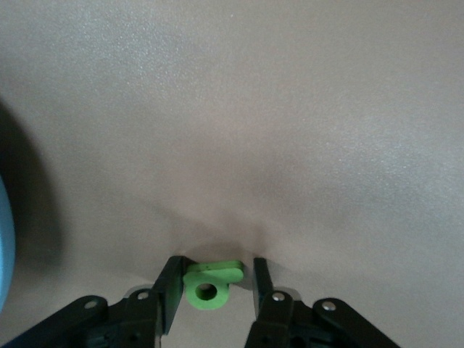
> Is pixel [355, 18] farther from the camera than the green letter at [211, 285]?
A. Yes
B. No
B.
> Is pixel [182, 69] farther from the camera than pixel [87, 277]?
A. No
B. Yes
A.
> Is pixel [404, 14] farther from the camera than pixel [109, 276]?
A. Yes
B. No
B.
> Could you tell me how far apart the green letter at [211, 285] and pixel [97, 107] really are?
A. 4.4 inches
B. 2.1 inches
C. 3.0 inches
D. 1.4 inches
A.
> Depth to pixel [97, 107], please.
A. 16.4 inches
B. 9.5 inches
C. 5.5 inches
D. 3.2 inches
C.
